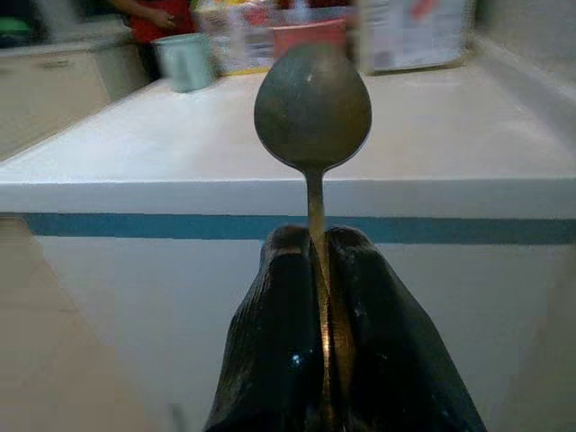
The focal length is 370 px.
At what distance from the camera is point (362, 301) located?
0.065 metres

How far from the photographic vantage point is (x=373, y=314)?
63 millimetres

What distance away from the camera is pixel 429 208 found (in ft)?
0.787

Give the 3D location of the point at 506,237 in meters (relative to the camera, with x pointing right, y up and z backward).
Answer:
(0.151, -0.017, -0.254)

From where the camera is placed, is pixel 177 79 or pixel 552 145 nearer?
pixel 552 145

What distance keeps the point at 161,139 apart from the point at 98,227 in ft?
0.353

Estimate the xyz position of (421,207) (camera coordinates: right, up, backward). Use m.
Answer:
(0.088, 0.004, -0.241)

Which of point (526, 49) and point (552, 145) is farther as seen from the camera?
point (526, 49)

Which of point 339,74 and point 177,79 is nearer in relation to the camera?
point 339,74

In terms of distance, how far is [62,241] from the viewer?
1.171ft

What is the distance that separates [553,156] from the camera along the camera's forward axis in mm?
247

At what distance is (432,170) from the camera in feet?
0.812

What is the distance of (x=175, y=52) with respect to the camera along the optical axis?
0.536 m

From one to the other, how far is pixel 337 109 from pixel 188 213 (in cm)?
19.5

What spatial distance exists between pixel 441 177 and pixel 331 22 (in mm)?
321

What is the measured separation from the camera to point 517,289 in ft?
0.903

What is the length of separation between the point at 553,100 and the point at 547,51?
59 mm

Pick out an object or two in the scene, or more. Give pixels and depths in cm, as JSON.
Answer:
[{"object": "spoon", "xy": [311, 112], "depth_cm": 11.6}]
